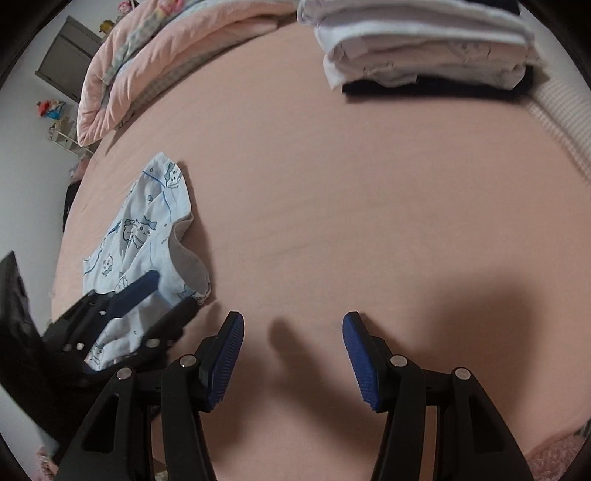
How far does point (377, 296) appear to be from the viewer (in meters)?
0.12

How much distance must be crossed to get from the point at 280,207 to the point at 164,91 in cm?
73.8

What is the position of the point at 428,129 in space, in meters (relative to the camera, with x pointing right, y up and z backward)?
(0.100, 0.091, -0.129)

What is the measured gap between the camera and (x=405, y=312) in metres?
0.11

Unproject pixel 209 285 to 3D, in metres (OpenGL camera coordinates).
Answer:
(-0.066, -0.025, -0.168)

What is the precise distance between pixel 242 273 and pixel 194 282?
3.8 centimetres

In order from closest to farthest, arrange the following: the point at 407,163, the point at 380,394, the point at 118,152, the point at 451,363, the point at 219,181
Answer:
the point at 380,394
the point at 451,363
the point at 407,163
the point at 219,181
the point at 118,152

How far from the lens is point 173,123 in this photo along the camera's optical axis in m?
0.33

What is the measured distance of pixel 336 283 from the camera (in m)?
0.13

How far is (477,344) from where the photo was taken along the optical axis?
0.09 meters

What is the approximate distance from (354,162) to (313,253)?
70mm

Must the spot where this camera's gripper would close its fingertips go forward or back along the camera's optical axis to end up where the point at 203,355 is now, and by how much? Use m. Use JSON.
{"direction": "back", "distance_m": 0.054}

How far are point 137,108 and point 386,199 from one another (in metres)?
0.95

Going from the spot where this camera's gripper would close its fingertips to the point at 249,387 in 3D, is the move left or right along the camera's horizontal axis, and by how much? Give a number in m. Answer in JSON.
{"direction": "left", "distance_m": 0.032}

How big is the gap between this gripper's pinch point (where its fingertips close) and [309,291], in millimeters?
17

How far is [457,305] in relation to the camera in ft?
0.32

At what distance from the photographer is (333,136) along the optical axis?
16.3 centimetres

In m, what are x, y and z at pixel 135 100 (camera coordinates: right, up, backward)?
(-0.575, 0.550, -0.524)

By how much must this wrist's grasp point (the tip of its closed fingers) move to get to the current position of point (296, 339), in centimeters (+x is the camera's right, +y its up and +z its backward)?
(0.0, -1.6, -0.1)

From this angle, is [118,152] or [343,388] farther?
[118,152]

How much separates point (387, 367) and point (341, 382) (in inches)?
2.14

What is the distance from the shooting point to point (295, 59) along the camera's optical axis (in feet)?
0.78

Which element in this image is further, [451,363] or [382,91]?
[382,91]

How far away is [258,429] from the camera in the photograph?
0.12 metres

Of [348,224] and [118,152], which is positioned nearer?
[348,224]

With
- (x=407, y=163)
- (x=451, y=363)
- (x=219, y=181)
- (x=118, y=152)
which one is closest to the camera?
(x=451, y=363)

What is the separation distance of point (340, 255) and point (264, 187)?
0.09 metres
